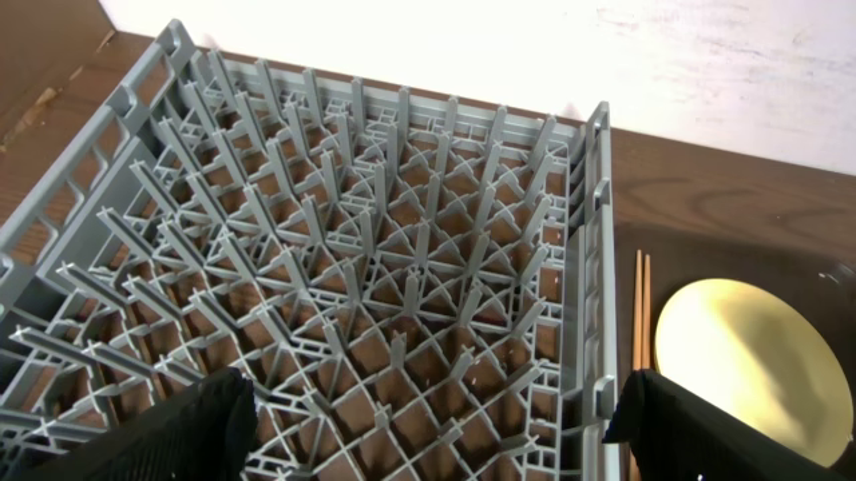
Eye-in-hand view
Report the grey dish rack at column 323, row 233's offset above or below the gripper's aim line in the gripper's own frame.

Down by 11.6 centimetres.

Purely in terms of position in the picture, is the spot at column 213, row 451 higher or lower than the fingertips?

Lower.

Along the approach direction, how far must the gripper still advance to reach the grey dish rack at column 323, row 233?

Approx. 33.2 centimetres.

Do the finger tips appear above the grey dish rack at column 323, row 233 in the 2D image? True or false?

False.

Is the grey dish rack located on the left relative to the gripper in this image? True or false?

True.

